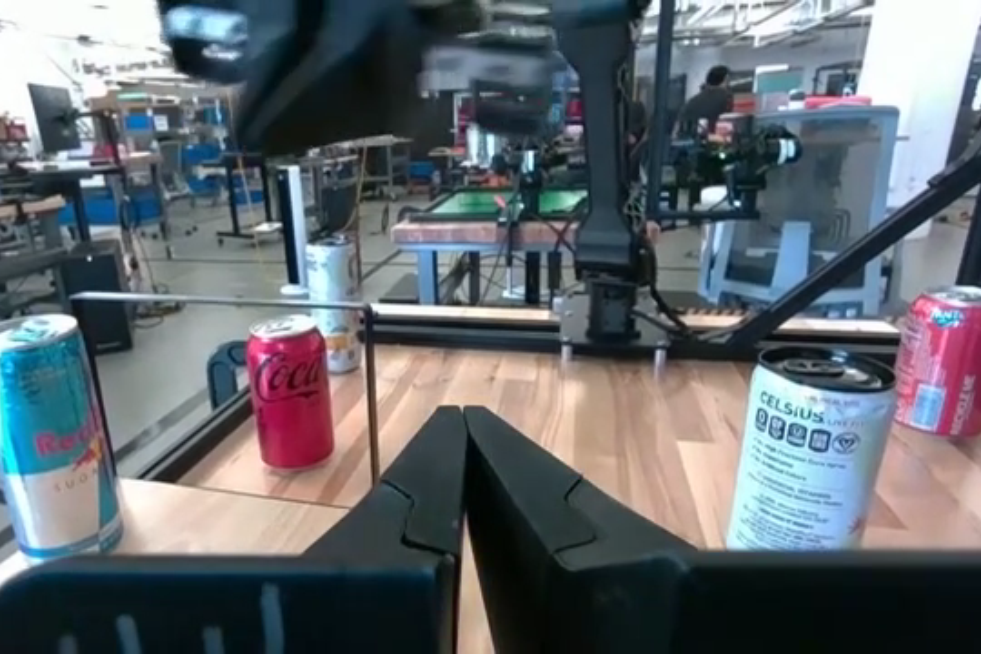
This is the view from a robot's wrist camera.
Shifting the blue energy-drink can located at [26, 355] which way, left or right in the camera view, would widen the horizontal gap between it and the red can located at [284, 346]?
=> Left.
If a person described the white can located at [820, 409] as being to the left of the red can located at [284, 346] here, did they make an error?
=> Yes.
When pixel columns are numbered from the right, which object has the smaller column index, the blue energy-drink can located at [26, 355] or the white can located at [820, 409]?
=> The white can.
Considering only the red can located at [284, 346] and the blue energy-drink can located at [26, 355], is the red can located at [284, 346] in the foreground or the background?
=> The background.
